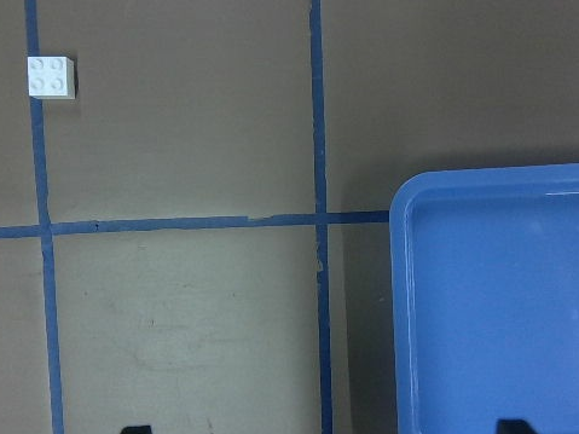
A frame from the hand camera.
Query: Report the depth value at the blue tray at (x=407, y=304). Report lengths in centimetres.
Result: approximately 47.1 cm
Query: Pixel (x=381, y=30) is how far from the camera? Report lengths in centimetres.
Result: approximately 49.3 cm
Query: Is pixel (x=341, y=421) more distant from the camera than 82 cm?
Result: no
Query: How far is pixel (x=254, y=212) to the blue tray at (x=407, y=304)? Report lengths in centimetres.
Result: approximately 15.4 cm
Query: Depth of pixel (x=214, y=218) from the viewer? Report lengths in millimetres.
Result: approximately 493 mm
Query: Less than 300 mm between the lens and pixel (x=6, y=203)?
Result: no
